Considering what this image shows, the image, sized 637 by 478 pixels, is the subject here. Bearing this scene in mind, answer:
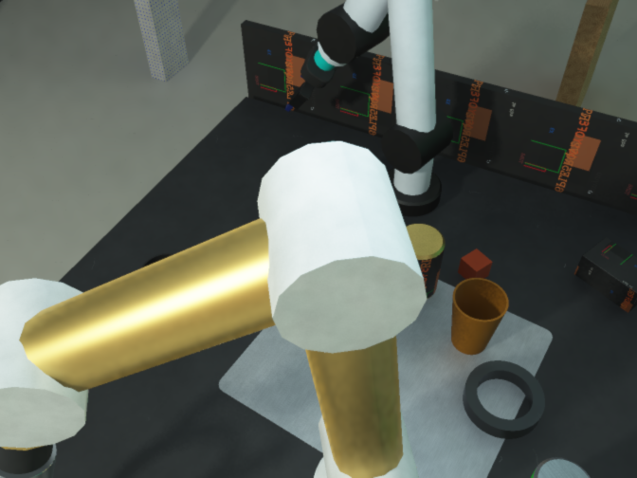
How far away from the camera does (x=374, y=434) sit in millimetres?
598

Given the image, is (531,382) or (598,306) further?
(598,306)

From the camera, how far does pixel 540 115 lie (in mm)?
1136

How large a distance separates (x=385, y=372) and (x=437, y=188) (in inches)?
26.56

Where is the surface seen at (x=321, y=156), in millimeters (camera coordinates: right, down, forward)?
(2, -57, 445)

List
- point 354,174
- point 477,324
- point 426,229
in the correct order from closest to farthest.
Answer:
point 354,174 < point 477,324 < point 426,229

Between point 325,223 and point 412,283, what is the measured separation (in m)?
0.068

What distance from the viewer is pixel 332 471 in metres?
0.704

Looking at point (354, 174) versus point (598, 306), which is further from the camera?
point (598, 306)

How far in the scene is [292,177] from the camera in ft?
1.446

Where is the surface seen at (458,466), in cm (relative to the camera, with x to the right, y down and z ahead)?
(18.4, 29.8, 83.8)

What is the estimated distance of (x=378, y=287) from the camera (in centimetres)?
40.6

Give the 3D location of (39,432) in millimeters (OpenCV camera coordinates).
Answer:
(-242, 168, 557)

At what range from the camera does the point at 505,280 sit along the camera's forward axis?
1052 millimetres

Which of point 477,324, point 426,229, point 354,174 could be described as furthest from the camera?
point 426,229

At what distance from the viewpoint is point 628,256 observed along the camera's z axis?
1.020 meters

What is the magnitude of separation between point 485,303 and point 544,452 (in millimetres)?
218

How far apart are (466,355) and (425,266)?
14.7 centimetres

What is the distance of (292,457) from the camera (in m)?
0.851

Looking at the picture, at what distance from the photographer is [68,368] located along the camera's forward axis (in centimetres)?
51.1

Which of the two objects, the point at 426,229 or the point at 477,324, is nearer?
the point at 477,324

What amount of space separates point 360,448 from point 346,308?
0.828ft

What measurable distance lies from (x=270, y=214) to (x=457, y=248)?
71.5 centimetres
